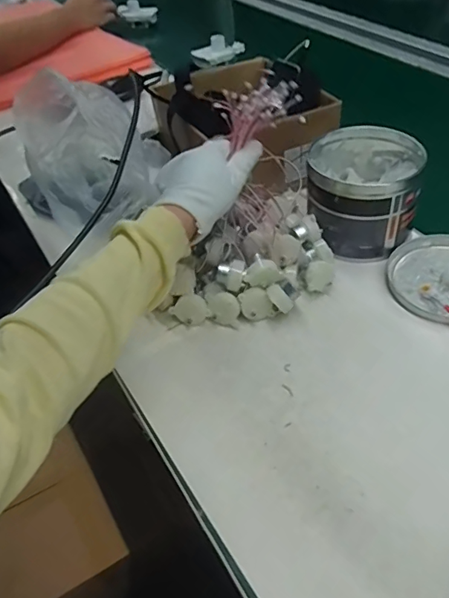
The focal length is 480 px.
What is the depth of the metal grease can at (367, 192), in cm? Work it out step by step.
Edges: (366, 125), (366, 260)
Real span ~ 15.9 cm
Span in the image = 260 - 125 = 135 px
Distance from the camera = focal length * real span / span in the image = 480 * 15.9 / 135 = 56.5 cm
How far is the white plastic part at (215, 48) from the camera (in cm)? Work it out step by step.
Edges: (191, 54), (245, 48)
Real span ~ 11.6 cm
Span in the image = sqrt((245 - 191)**2 + (54 - 48)**2) = 54 px
Distance from the camera = focal length * real span / span in the image = 480 * 11.6 / 54 = 103.1 cm
